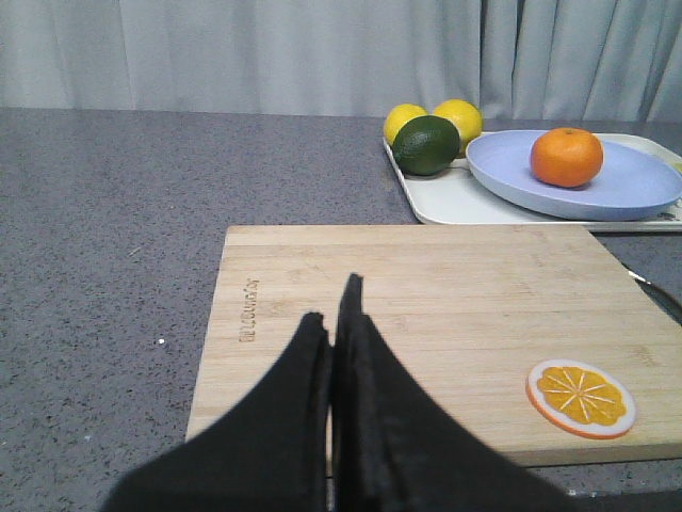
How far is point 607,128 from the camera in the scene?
0.823 meters

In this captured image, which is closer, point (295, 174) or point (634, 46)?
point (295, 174)

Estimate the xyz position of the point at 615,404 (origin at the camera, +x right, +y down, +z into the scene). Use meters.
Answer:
(0.155, 0.098, 0.299)

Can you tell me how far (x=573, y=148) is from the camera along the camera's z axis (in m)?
0.553

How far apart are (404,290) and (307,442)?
325mm

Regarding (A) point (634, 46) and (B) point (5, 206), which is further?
(A) point (634, 46)

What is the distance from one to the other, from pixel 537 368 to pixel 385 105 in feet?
1.872

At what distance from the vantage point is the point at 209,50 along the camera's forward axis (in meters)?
0.748

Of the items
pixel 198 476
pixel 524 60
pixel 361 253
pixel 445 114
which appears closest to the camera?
pixel 198 476

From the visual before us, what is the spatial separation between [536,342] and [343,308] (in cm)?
26.2

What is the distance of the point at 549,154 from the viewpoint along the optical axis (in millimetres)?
564

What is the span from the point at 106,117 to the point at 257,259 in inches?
18.36

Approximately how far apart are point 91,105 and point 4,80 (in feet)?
0.386

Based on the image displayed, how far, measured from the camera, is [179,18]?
2.369ft

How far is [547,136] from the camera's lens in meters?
0.581

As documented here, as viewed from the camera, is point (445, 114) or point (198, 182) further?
point (445, 114)

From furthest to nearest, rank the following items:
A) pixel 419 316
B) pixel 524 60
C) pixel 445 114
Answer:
pixel 524 60 → pixel 445 114 → pixel 419 316

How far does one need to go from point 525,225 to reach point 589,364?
183mm

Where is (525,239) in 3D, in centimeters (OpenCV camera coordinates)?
(16.3, 0.6, 46.5)

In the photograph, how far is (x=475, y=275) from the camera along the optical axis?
1.345ft

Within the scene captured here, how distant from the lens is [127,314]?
1.232 ft

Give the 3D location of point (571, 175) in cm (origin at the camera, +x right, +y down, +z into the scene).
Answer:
(24.4, -6.0, 55.8)

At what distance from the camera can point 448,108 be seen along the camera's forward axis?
0.660 m
